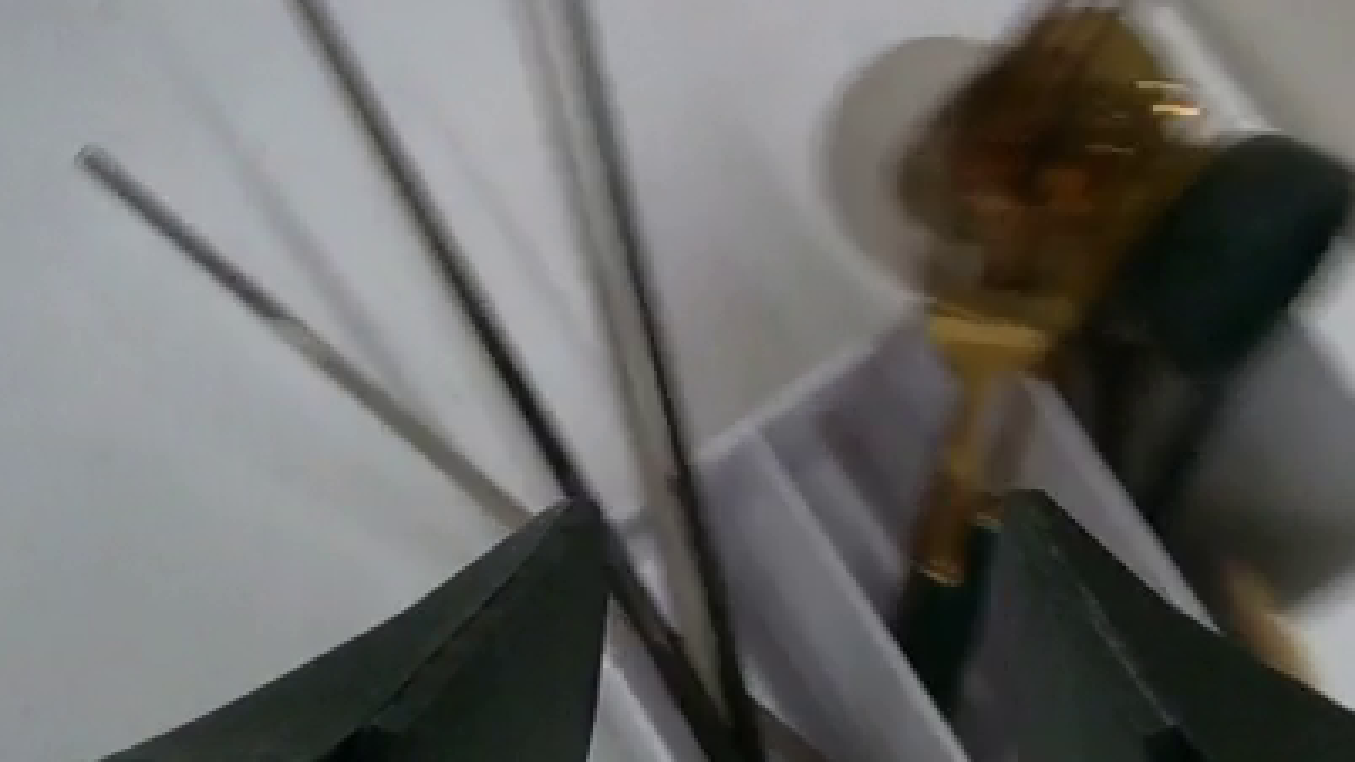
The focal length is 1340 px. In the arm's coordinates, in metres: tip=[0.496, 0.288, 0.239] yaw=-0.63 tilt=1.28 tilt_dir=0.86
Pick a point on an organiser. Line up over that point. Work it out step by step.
Organiser: at (1272, 504)
Spot straight below the gripper: (646, 723)
Error right in the picture ≈ 0.127 m
Error up in the picture ≈ 0.041 m
Picture right, in the arm's axes = (cos(yaw), sin(yaw)) = (cos(-0.63), sin(-0.63)) = (0.808, -0.589)
Picture up, in the arm's axes = (-sin(yaw), cos(yaw)) = (0.589, 0.808)
Move = error right × picture right + error up × picture up = 0.127 × (0.808, -0.589) + 0.041 × (0.589, 0.808) = (0.127, -0.042) m
Target = tip + move = (0.496, 0.288) + (0.127, -0.042) = (0.623, 0.246) m
Distance to move = √(0.127² + (-0.042)²) = 0.134 m
Lined up to begin with (within 0.02 m)? 0.134 ≥ 0.02, so no
